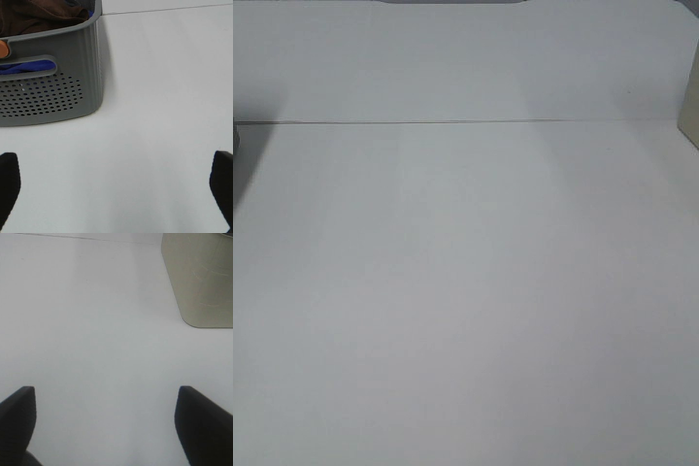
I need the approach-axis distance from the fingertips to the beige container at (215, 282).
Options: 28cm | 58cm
28cm
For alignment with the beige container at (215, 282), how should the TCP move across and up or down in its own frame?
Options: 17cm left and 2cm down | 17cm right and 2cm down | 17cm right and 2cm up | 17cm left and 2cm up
17cm right and 2cm up
